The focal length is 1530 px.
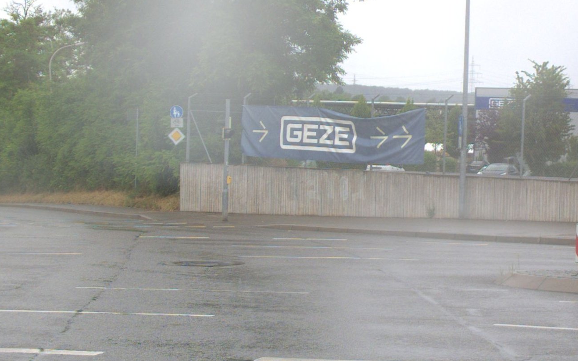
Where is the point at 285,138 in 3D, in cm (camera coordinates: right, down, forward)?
(-10, -121, 4456)

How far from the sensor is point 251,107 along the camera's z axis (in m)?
49.8

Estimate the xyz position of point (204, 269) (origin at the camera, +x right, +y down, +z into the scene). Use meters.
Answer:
(-1.22, 1.27, 22.18)

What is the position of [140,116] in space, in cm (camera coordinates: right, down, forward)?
(-588, -251, 6096)

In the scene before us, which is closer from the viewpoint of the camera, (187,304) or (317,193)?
(187,304)

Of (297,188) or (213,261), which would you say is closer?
(213,261)

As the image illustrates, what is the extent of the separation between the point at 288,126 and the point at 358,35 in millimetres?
5646

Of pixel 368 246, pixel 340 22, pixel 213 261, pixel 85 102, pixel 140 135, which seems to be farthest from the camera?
pixel 85 102

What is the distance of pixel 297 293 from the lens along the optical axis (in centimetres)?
1829

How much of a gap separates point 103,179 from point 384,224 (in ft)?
105

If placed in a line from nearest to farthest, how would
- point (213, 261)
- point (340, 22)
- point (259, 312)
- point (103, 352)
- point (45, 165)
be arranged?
point (103, 352) → point (259, 312) → point (213, 261) → point (340, 22) → point (45, 165)

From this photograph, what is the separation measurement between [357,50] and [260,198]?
6827 millimetres

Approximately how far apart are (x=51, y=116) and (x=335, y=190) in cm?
3646

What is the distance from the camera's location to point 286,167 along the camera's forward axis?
44.4 meters

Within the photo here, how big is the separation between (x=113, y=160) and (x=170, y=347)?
53363 millimetres

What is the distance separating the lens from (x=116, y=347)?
12.6 meters

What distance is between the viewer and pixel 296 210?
4408 cm

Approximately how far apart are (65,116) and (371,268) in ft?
174

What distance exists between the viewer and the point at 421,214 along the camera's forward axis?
4083cm

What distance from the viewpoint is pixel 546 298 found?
17.9m

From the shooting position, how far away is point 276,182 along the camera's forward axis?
44.7 metres

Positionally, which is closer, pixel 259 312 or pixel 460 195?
pixel 259 312

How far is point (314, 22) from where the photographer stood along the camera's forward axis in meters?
47.8
